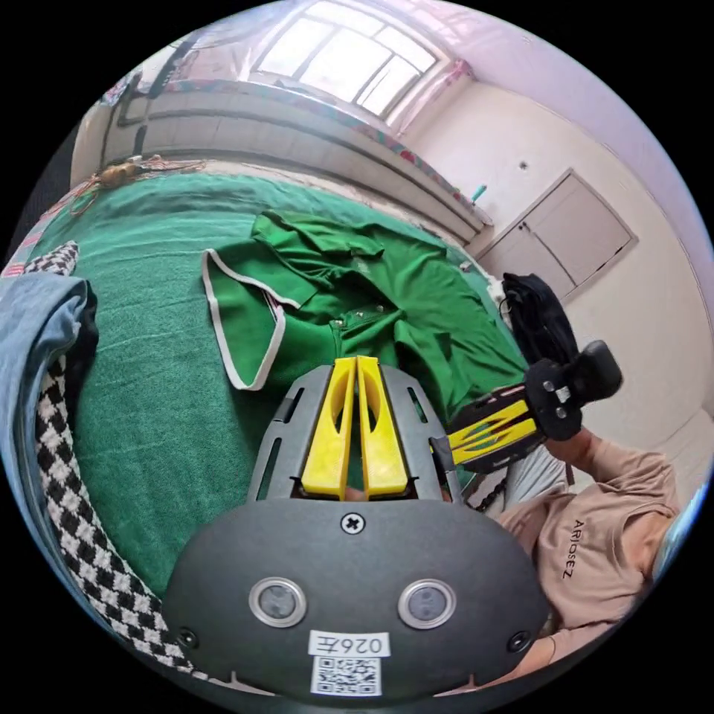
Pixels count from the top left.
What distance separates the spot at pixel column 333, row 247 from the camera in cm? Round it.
36 centimetres.

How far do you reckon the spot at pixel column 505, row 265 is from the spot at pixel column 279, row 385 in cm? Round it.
316 centimetres.

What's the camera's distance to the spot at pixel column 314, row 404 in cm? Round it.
9 centimetres.

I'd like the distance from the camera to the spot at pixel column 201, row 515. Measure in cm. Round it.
11 centimetres.

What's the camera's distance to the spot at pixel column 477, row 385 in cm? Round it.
43 centimetres.

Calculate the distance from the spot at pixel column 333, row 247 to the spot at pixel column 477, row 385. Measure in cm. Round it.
42 centimetres.

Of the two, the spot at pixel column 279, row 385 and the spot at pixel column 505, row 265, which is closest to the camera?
The spot at pixel column 279, row 385.

